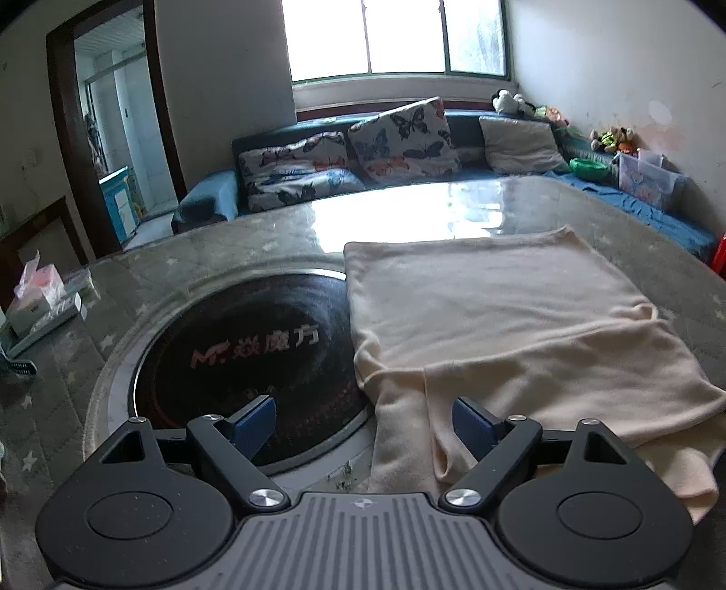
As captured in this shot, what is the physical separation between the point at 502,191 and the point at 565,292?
0.33m

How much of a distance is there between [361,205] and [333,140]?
1512mm

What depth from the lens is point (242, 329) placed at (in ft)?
0.96

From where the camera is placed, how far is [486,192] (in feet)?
1.75

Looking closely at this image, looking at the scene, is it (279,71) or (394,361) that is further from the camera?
(279,71)

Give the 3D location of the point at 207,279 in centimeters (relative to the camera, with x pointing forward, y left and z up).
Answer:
(37.4, 19.0, 4.7)

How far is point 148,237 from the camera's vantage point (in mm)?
2654

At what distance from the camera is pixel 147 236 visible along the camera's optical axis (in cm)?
268.4

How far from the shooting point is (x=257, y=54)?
4.884 ft

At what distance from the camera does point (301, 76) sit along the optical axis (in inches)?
87.34

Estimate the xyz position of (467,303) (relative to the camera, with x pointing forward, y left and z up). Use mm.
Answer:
(277, -86, 13)

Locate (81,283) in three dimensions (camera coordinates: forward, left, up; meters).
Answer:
(0.398, 0.457, 0.058)

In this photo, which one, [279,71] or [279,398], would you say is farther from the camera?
[279,71]

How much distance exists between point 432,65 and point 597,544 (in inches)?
129.51

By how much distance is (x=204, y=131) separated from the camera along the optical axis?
1676mm

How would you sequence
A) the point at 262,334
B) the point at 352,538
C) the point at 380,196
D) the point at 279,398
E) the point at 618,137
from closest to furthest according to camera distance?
the point at 352,538 < the point at 279,398 < the point at 262,334 < the point at 380,196 < the point at 618,137

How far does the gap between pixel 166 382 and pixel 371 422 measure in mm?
176

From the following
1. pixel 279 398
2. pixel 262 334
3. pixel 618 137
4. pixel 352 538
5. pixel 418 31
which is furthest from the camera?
pixel 418 31

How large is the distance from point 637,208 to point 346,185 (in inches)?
63.19

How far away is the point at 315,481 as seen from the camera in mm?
174

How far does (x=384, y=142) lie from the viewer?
1.78 meters

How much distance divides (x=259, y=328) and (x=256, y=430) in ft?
0.58

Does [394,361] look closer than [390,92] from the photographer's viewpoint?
Yes
